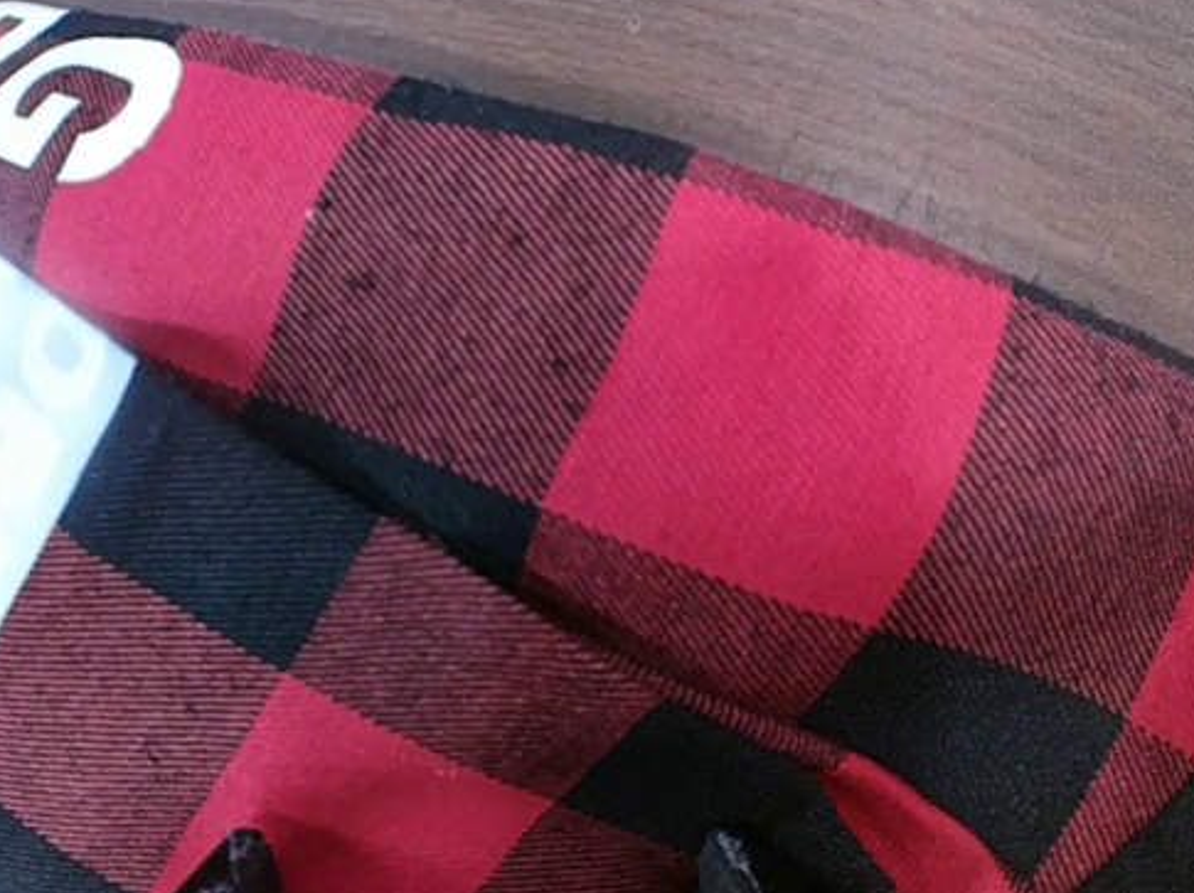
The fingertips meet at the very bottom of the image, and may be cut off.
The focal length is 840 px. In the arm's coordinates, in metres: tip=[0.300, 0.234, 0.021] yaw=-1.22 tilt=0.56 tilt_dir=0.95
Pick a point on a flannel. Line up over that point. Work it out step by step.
Flannel: at (569, 500)
Where the gripper would land: (488, 879)
Gap right in the picture ≈ 0.012 m
Gap up in the picture ≈ 0.047 m
Picture right, in the arm's axes = (cos(yaw), sin(yaw)) = (cos(-1.22), sin(-1.22)) = (0.344, -0.939)
Picture up, in the arm's axes = (-sin(yaw), cos(yaw)) = (0.939, 0.344)
Move = gap right · picture right + gap up · picture up = 0.012 · (0.344, -0.939) + 0.047 · (0.939, 0.344) = (0.048, 0.005) m
New position = tip + move = (0.300, 0.234) + (0.048, 0.005) = (0.348, 0.239) m
Distance to move = √(0.048² + 0.005²) = 0.048 m
Lined up already (within 0.02 m)? 0.048 ≥ 0.02, so no
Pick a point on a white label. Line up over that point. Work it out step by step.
White label: at (33, 377)
Where the gripper would land: (488, 879)
Gap right in the picture ≈ -0.054 m
Gap up in the picture ≈ 0.062 m
Picture right, in the arm's axes = (cos(yaw), sin(yaw)) = (cos(-1.22), sin(-1.22)) = (0.344, -0.939)
Picture up, in the arm's axes = (-sin(yaw), cos(yaw)) = (0.939, 0.344)
Move = gap right · picture right + gap up · picture up = -0.054 · (0.344, -0.939) + 0.062 · (0.939, 0.344) = (0.040, 0.072) m
New position = tip + move = (0.300, 0.234) + (0.040, 0.072) = (0.340, 0.306) m
Distance to move = √(0.040² + 0.072²) = 0.082 m
Lined up already (within 0.02 m)? 0.082 ≥ 0.02, so no
